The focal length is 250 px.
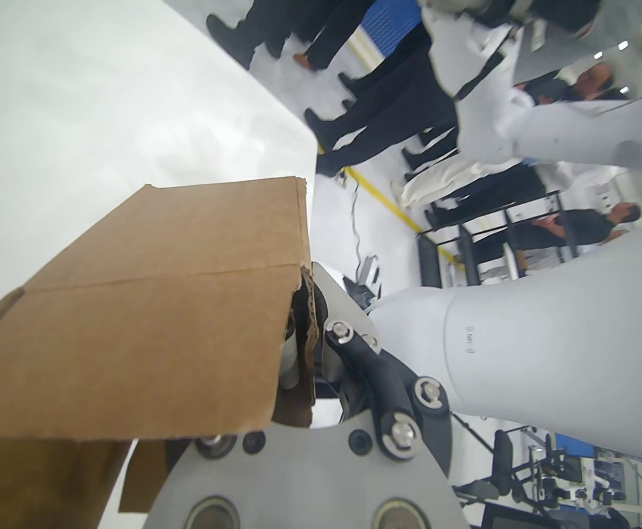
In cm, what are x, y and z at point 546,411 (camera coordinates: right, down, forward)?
(26.8, 17.4, 28.1)

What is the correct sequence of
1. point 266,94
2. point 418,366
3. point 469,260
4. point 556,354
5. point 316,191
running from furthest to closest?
1. point 469,260
2. point 316,191
3. point 266,94
4. point 418,366
5. point 556,354

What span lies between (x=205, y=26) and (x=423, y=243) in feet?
7.356

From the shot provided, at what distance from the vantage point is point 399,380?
7.6 cm

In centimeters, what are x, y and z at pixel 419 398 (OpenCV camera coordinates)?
(2.8, 3.9, 7.1)

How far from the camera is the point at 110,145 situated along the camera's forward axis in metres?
0.276

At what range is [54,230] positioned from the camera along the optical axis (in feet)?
0.728

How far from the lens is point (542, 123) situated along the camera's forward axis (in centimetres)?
37.8

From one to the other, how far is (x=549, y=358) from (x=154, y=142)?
55.6 cm

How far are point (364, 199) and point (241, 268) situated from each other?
190.8cm

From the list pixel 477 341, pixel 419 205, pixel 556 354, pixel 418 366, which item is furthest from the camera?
pixel 419 205

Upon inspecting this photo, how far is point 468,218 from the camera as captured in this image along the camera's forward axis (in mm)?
2386

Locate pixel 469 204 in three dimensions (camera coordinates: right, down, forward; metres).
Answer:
(1.517, -0.611, 2.563)

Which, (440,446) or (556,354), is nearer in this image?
(440,446)

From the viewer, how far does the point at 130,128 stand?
0.974 ft

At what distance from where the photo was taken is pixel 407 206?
241.3cm

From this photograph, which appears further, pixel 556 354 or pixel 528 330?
pixel 528 330

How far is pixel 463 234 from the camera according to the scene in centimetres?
219.3

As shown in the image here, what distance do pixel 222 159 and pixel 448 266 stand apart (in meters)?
2.981

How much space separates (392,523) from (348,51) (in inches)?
121.11

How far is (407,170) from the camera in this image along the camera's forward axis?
2665mm

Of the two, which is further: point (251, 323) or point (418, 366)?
point (418, 366)

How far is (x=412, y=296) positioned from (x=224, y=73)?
0.545 meters
